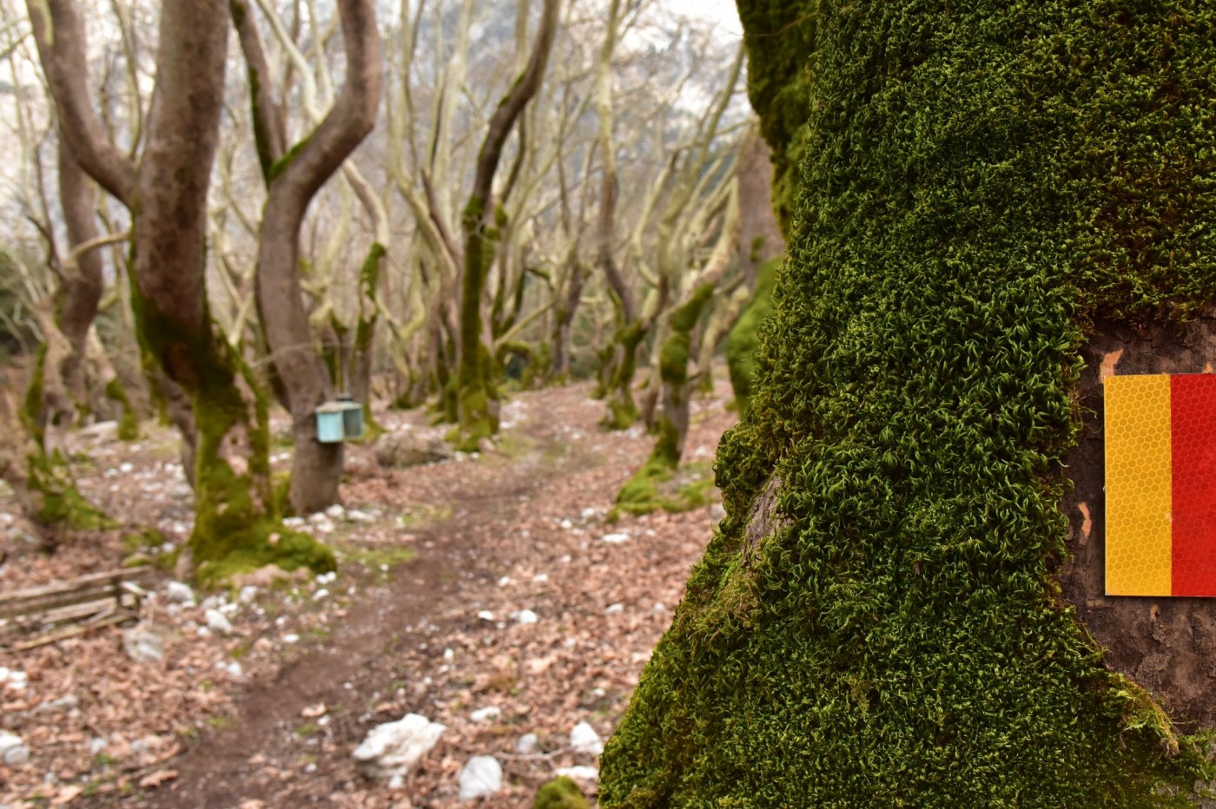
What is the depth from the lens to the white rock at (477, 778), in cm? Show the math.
Edges: (480, 755), (480, 797)
Real span parallel to the image plane ≈ 19.7 cm
Span in pixels = 797 - 755 = 42 px
Focal length ≈ 730 px
Distance = focal length · real span / span in pixels = 730 · 19.7 / 42 = 342.4 cm
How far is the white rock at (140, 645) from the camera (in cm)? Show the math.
Edges: (123, 645), (163, 645)
Real span parallel to the image plane ≈ 26.3 cm
Span in pixels = 163 - 123 = 40 px
Distance = focal length · real span / span in pixels = 730 · 26.3 / 40 = 480.0 cm
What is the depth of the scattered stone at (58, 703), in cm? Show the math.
Edges: (33, 711), (78, 699)
Real span parallel to the image plane ≈ 26.0 cm
Span in pixels = √((78 - 33)² + (711 - 699)²) = 47 px
Distance = focal length · real span / span in pixels = 730 · 26.0 / 47 = 403.8 cm
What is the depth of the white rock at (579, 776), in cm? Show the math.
Edges: (554, 773), (598, 773)
Real span parallel to the image plane ≈ 20.1 cm
Span in pixels = 598 - 554 = 44 px
Distance = focal length · real span / span in pixels = 730 · 20.1 / 44 = 333.5 cm
